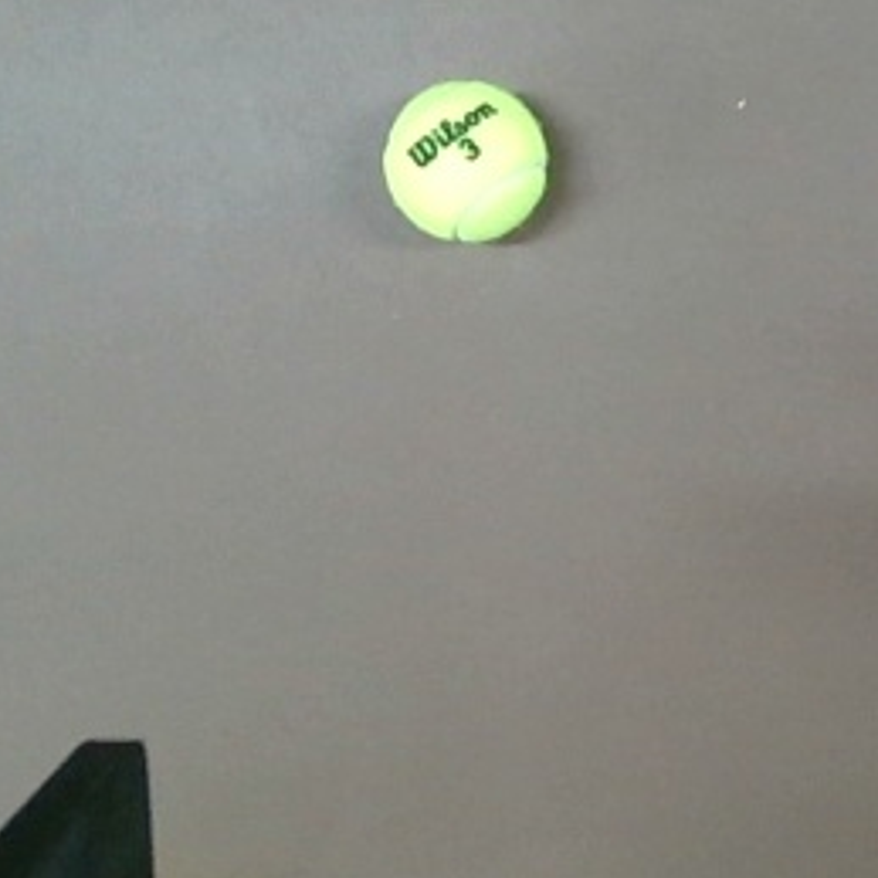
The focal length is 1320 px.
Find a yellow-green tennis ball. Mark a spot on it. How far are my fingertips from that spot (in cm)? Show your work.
Where the fingertips would meet: at (538, 826), depth ≈ 16.4 cm
Yellow-green tennis ball: at (462, 154), depth ≈ 53.2 cm
Ahead = object depth - fingertip depth = 53.2 - 16.4 = 36.8 cm
Right of the fingertips ≈ -5.4 cm
Down from the fingertips ≈ -13.3 cm
Distance = sqrt(ahead^2 + right^2 + down^2) = sqrt(36.8^2 + (-5.4)^2 + (-13.3)^2) = 39.5 cm
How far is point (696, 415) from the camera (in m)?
0.603
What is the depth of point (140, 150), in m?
0.598
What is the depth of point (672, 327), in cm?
60.0
